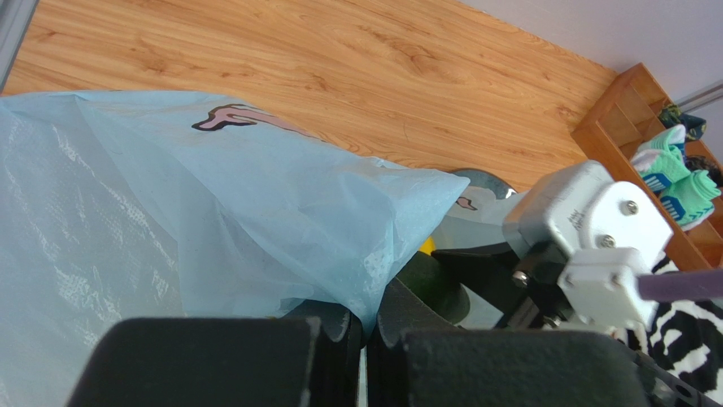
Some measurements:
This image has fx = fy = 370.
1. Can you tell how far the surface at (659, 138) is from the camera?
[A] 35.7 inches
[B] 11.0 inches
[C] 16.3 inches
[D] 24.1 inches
D
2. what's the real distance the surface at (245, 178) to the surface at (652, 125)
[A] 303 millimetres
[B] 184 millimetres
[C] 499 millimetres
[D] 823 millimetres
D
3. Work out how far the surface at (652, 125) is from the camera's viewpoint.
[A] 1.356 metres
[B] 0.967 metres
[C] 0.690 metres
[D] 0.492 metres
C
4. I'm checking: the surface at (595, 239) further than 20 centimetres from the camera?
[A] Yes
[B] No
B
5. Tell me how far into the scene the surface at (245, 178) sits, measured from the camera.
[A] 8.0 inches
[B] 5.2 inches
B
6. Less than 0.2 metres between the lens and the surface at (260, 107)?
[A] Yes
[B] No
B
